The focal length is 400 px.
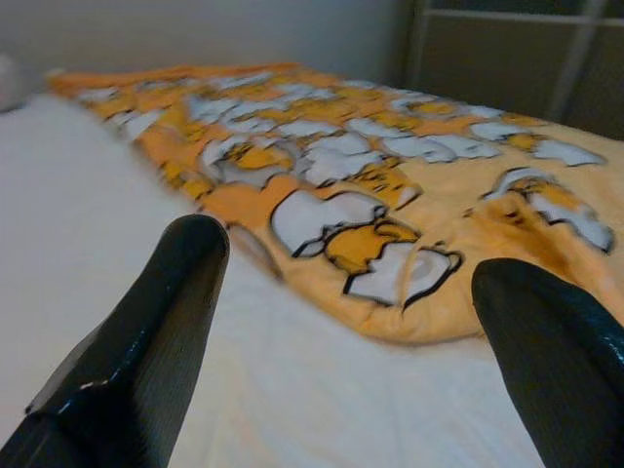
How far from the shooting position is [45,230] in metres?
0.429

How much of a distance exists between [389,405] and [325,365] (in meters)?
0.053

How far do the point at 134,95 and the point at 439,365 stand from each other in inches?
33.81

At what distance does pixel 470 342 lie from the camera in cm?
31.3

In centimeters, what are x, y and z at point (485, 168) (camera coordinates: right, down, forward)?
(26.1, -10.2, 60.5)

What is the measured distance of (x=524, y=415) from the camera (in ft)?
0.269

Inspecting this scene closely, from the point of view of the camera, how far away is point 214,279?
0.093m

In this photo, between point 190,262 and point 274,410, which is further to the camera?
point 274,410

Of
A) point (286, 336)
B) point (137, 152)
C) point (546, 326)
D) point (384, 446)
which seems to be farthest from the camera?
point (137, 152)

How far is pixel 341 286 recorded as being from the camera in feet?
1.163

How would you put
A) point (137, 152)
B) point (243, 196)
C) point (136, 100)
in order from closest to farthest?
point (243, 196) → point (137, 152) → point (136, 100)

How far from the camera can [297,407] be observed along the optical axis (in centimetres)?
26.3

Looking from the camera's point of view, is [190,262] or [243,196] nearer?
[190,262]

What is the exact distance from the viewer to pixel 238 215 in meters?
0.452

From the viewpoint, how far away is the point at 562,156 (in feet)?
2.176

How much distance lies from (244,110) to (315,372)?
0.661 m

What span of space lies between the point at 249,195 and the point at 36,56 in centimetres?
78.3

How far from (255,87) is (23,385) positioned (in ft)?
2.887

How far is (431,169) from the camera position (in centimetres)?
59.9

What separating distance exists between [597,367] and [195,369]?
0.246 ft

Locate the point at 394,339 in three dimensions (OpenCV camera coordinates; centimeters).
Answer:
(6.3, 8.3, 31.1)

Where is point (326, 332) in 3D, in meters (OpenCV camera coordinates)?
(0.009, 0.079, 0.319)

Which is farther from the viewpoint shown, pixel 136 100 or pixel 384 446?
pixel 136 100
